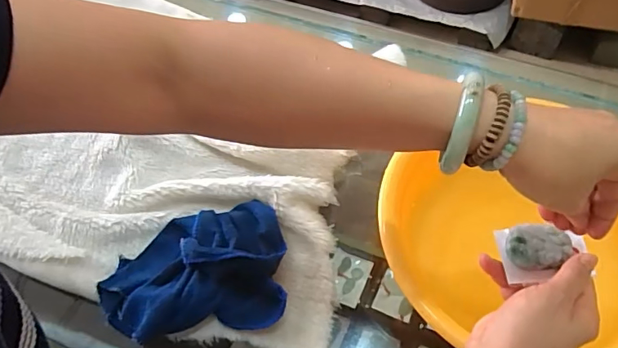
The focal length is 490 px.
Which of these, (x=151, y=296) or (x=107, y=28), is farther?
(x=151, y=296)

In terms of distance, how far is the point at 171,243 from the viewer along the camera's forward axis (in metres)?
0.537

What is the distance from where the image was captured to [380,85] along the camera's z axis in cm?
28.7

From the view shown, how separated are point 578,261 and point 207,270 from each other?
34.1 cm

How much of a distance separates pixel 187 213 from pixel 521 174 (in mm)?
382

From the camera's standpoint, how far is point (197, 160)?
0.609 m

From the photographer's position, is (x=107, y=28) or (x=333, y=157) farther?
(x=333, y=157)

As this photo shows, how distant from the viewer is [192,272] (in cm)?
50.2

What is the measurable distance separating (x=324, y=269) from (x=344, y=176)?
273 millimetres

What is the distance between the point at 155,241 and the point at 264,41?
32.4cm

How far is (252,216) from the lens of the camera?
0.536 metres

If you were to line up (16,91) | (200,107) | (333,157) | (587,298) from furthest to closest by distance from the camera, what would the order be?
1. (333,157)
2. (587,298)
3. (200,107)
4. (16,91)

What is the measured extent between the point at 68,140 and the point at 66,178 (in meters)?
0.054

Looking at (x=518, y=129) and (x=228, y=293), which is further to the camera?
(x=228, y=293)

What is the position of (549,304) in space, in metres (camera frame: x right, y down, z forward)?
(0.172, 0.093, 0.343)

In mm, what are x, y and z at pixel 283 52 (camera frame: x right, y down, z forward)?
(-15, -75, 299)

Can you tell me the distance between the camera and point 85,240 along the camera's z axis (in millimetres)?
545

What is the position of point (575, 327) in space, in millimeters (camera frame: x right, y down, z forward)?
(192, 110, 346)

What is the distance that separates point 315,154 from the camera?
1.819ft

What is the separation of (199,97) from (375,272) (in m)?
0.418

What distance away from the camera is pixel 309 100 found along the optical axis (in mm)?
299

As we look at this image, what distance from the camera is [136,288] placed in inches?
19.92

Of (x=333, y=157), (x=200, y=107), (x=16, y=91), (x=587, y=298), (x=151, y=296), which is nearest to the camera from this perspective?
(x=16, y=91)
